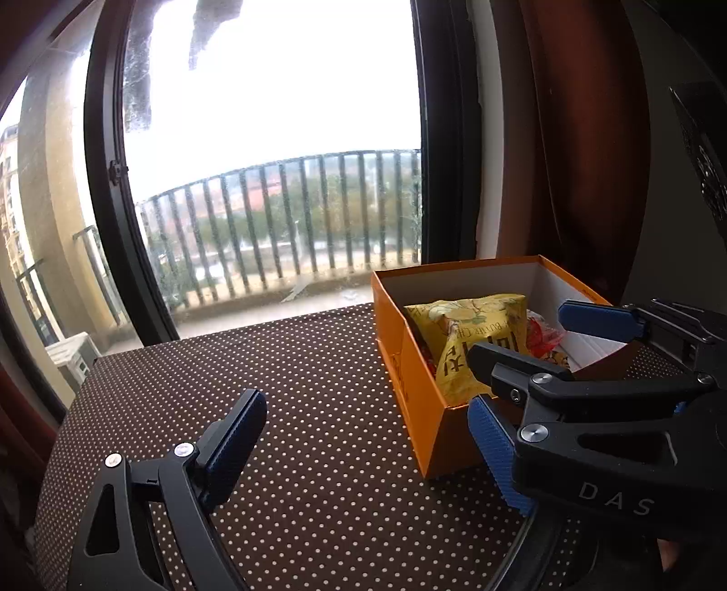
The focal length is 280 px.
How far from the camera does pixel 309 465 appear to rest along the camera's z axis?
256 mm

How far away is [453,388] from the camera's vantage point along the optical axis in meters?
0.228

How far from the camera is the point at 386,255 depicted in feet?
2.200

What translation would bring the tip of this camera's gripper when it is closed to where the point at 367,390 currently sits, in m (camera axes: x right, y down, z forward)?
(0.001, 0.058, 0.210)

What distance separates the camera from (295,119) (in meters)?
0.445

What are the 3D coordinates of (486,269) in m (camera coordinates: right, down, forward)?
(0.170, -0.066, 0.374)

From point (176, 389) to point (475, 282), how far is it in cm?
47.0

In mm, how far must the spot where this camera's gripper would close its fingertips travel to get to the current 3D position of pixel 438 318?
164

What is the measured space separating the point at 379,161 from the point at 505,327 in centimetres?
46.3

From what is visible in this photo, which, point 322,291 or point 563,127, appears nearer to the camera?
point 563,127

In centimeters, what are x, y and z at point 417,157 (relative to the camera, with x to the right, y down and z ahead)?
(11.3, -35.3, 55.1)

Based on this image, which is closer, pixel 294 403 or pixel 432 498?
pixel 432 498

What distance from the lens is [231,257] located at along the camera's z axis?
56.5cm

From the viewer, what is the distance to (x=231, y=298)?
24.21 inches

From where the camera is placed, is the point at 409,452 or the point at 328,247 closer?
the point at 409,452

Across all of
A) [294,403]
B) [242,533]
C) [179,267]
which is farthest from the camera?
[179,267]

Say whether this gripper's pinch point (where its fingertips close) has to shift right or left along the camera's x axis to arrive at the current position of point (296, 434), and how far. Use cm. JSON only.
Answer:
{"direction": "left", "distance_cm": 7.9}

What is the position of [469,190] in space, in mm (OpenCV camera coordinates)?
(222, -272, 541)

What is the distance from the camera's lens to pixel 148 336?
51.7 centimetres

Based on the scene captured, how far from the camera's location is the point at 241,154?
17.87 inches

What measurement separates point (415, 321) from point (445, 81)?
1.697 ft

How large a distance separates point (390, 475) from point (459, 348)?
14.0cm

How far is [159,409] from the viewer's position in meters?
0.306

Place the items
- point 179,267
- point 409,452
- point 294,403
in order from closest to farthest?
point 409,452
point 294,403
point 179,267

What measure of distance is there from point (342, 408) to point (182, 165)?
21.72 inches

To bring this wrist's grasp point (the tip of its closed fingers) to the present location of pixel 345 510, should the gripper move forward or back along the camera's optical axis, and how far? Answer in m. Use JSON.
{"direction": "forward", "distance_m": 0.084}

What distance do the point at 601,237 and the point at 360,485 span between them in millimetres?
572
